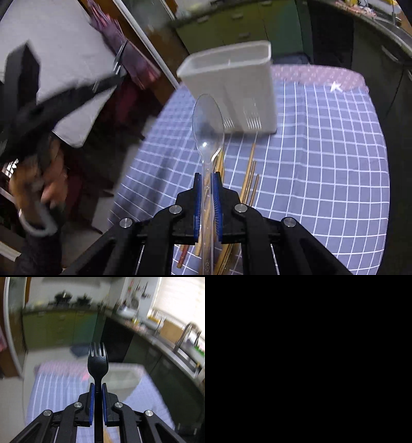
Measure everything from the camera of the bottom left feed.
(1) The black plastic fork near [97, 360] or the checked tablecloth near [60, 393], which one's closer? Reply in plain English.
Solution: For the checked tablecloth near [60, 393] versus the black plastic fork near [97, 360], closer to the camera is the black plastic fork.
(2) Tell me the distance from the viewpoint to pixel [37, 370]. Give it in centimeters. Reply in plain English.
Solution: The range from the camera to pixel [37, 370] is 39.0 centimeters.
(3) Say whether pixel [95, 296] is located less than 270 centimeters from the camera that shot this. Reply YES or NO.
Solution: YES
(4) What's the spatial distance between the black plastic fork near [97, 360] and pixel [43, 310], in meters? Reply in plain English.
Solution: Measured in 3D, the distance from the black plastic fork near [97, 360] to pixel [43, 310] is 1.506 meters.
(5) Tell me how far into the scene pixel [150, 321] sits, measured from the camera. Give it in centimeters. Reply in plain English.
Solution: The distance between the lens and pixel [150, 321] is 136.0 centimeters.
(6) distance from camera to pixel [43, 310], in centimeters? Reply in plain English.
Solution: Pixel [43, 310] appears at a camera distance of 112.2 centimeters.
